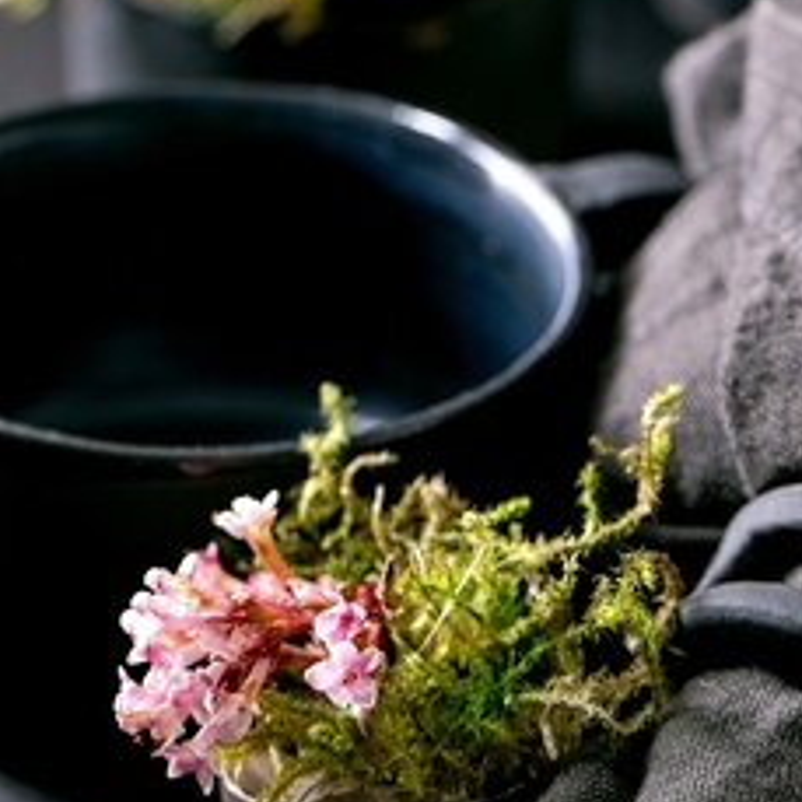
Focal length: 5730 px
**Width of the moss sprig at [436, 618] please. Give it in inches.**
2.6 in.

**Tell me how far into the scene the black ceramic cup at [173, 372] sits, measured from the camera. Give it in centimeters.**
76.1 cm.

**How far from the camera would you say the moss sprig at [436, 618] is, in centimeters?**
65.4 cm.

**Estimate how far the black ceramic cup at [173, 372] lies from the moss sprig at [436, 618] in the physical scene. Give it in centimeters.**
11.6 cm.

